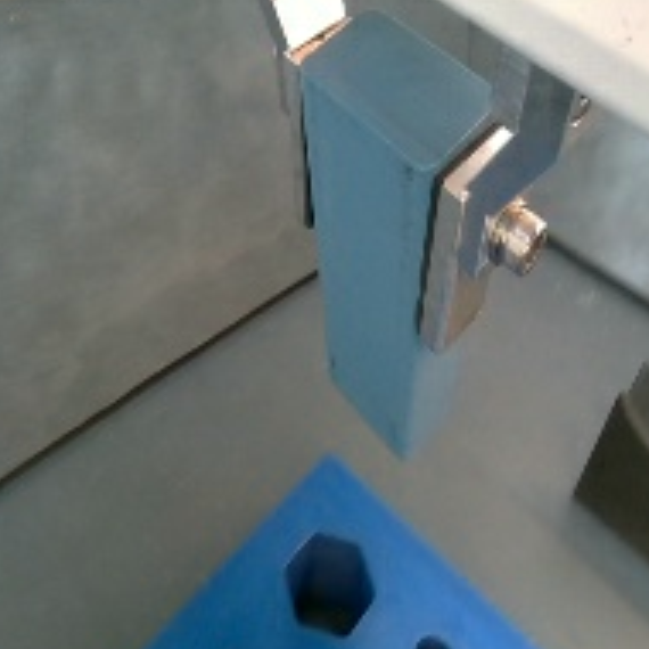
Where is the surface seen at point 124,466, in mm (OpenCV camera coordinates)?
(-127, 68, 343)

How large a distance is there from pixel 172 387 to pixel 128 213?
97 mm

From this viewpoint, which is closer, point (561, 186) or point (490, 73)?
point (561, 186)

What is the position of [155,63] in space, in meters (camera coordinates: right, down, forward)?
(-0.125, -0.145, 0.409)

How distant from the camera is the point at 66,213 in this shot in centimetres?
36.1

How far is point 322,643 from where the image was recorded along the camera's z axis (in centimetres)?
23.1

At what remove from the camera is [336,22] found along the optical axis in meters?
0.134

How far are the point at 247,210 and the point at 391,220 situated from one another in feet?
1.090

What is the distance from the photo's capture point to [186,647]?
22.6 cm

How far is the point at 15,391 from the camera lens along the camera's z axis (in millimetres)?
333

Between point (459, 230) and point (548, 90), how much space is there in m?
0.025

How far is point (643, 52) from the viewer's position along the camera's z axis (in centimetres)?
6.6

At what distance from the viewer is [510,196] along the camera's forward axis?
112 millimetres

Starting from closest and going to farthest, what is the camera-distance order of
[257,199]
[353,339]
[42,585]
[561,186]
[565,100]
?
1. [565,100]
2. [353,339]
3. [42,585]
4. [257,199]
5. [561,186]

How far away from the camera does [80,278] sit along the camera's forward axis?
36.2 centimetres

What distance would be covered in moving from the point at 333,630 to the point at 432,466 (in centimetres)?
12.0

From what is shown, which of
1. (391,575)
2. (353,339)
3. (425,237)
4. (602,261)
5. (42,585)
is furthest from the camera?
(602,261)

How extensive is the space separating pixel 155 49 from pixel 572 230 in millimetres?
412

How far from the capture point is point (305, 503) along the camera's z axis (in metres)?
0.276

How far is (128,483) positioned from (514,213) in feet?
0.955

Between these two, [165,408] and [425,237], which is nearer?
[425,237]

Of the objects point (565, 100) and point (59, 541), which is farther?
point (59, 541)

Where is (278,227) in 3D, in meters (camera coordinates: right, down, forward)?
(-0.038, -0.061, 0.459)
